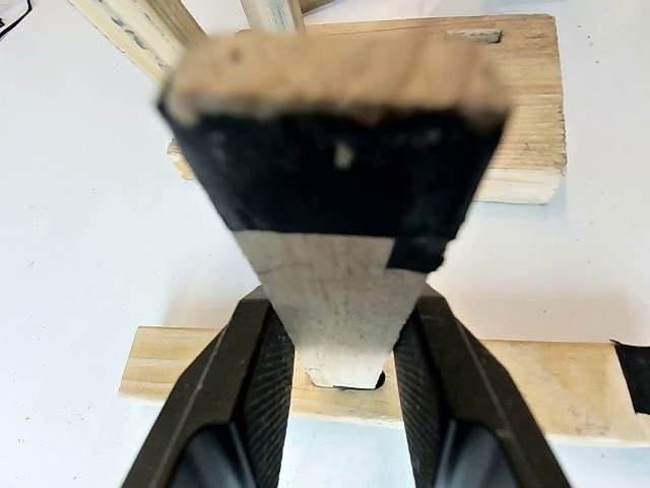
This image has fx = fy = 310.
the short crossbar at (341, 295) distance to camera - 0.06 m
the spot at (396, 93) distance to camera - 0.03 m
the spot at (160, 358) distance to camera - 0.15 m
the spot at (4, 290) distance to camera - 0.20 m
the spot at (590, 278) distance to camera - 0.15 m
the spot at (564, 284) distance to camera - 0.15 m
